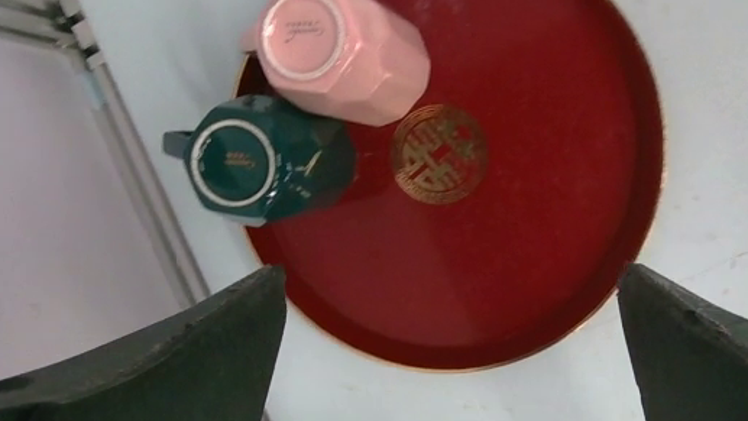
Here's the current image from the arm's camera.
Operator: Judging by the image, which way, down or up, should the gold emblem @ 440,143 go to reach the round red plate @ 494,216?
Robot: down
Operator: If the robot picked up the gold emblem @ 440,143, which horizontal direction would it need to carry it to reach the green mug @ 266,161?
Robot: left
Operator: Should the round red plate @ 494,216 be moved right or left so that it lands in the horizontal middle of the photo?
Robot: left
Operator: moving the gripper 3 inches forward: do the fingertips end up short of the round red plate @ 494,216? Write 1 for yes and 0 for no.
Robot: 1
